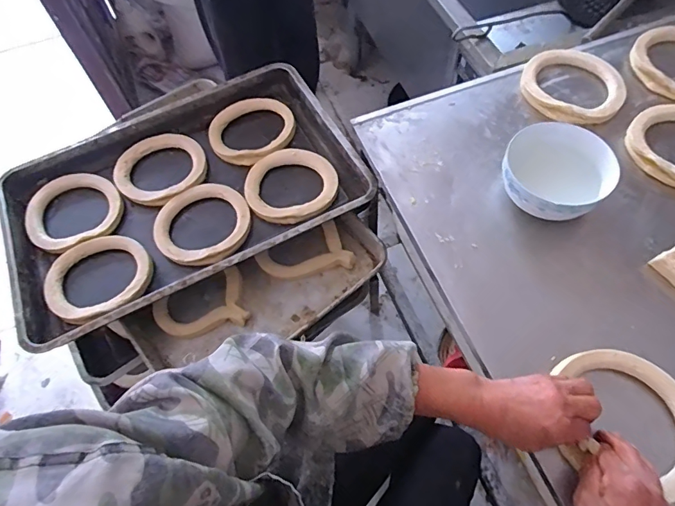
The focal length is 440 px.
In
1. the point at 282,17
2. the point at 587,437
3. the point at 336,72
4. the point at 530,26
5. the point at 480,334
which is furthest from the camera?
the point at 336,72

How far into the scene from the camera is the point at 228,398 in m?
0.369

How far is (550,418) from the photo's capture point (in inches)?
17.67

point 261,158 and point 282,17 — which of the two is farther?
point 282,17

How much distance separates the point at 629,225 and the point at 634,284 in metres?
0.101

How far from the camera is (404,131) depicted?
2.542 ft

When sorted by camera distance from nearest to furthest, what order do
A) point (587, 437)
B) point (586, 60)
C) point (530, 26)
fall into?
point (587, 437) < point (586, 60) < point (530, 26)

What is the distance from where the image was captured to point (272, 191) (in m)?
0.844

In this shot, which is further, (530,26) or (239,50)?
(239,50)

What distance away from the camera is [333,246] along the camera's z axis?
2.615ft

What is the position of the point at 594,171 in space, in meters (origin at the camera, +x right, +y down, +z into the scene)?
(0.361, -0.114, 0.619)

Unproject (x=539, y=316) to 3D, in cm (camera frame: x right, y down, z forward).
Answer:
(27.0, 8.5, 58.9)

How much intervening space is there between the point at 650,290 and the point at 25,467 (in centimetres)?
69.5

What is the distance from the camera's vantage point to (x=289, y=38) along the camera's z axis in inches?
57.39

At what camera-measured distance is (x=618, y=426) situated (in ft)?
1.689

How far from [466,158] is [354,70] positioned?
73.84 inches

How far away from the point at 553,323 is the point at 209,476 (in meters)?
0.478

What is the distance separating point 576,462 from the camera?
1.598 feet

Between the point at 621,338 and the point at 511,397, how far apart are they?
8.17 inches

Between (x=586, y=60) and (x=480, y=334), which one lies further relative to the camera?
(x=586, y=60)

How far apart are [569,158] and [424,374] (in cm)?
38.7

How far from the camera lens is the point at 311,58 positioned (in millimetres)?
1569

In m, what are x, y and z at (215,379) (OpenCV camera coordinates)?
(-0.103, 0.107, 0.370)
